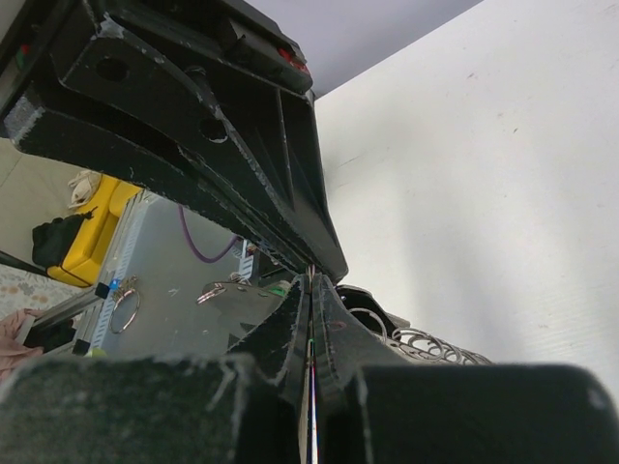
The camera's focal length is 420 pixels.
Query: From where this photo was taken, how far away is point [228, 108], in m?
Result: 0.155 meters.
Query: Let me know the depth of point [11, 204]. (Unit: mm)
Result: 2424 millimeters.
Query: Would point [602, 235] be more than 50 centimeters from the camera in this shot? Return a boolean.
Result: False
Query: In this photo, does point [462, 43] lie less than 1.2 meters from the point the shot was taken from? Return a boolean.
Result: True
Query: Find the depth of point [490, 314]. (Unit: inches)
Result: 14.3 inches.
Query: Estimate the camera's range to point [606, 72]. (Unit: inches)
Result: 16.7 inches.
